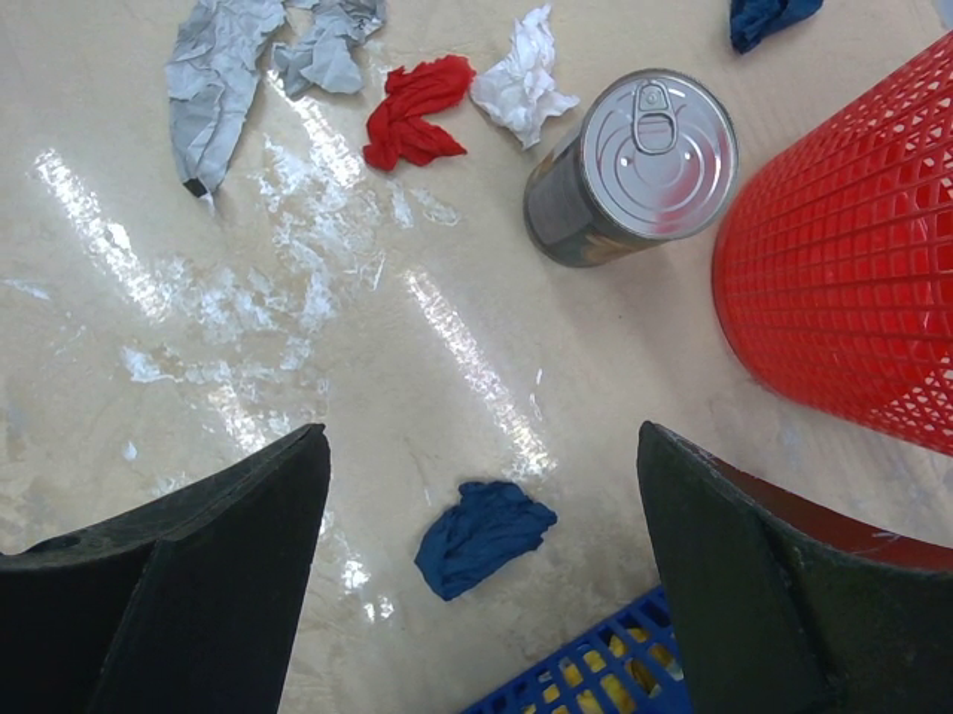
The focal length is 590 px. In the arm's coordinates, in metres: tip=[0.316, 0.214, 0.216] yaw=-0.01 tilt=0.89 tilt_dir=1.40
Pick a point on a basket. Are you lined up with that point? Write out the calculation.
Basket: pixel (620, 668)
Going straight down, the gripper lands at: (421, 396)
Gap right in the picture ≈ 0.103 m
Gap up in the picture ≈ -0.146 m
Picture right, in the arm's axes = (cos(yaw), sin(yaw)) = (cos(-0.01), sin(-0.01)) = (1.000, -0.010)
Picture up, in the arm's axes = (-sin(yaw), cos(yaw)) = (0.010, 1.000)
Move = gap right × picture right + gap up × picture up = 0.103 × (1.000, -0.010) + (-0.146) × (0.010, 1.000) = (0.102, -0.147) m
Target = tip + move = (0.316, 0.214) + (0.102, -0.147) = (0.418, 0.067) m
Distance to move = √(0.102² + (-0.147)²) = 0.179 m
Lined up (within 0.02 m)? 0.179 ≥ 0.02, so no
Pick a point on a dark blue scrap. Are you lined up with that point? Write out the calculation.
Dark blue scrap: pixel (498, 524)
Going straight down, the gripper lands at: (421, 396)
Gap right in the picture ≈ 0.044 m
Gap up in the picture ≈ -0.074 m
Picture right, in the arm's axes = (cos(yaw), sin(yaw)) = (cos(-0.01), sin(-0.01)) = (1.000, -0.010)
Picture up, in the arm's axes = (-sin(yaw), cos(yaw)) = (0.010, 1.000)
Move = gap right × picture right + gap up × picture up = 0.044 × (1.000, -0.010) + (-0.074) × (0.010, 1.000) = (0.043, -0.074) m
Target = tip + move = (0.316, 0.214) + (0.043, -0.074) = (0.359, 0.140) m
Distance to move = √(0.043² + (-0.074)²) = 0.086 m
Lined up (within 0.02 m)? 0.086 ≥ 0.02, so no
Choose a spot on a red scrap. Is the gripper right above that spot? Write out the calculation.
Red scrap: pixel (435, 85)
Going straight down, the gripper lands at: (421, 396)
Gap right in the picture ≈ 0.007 m
Gap up in the picture ≈ 0.180 m
Picture right, in the arm's axes = (cos(yaw), sin(yaw)) = (cos(-0.01), sin(-0.01)) = (1.000, -0.010)
Picture up, in the arm's axes = (-sin(yaw), cos(yaw)) = (0.010, 1.000)
Move = gap right × picture right + gap up × picture up = 0.007 × (1.000, -0.010) + 0.180 × (0.010, 1.000) = (0.009, 0.180) m
Target = tip + move = (0.316, 0.214) + (0.009, 0.180) = (0.325, 0.394) m
Distance to move = √(0.009² + 0.180²) = 0.180 m
Lined up (within 0.02 m)? 0.180 ≥ 0.02, so no
